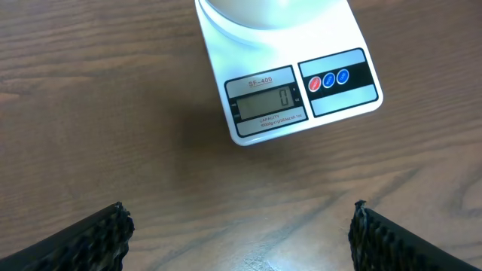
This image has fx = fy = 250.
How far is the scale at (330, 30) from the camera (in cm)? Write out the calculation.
Actual size: about 15.0 cm
Edge pixels: (214, 75), (361, 34)
Size in pixels = sqrt((361 - 214)^2 + (75 - 34)^2) = 153 px
Distance from the camera = focal length * actual size / size in pixels = 250 * 15.0 / 153 = 24.5 cm
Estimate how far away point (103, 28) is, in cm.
26.1
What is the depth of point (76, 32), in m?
0.260
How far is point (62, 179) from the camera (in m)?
0.226
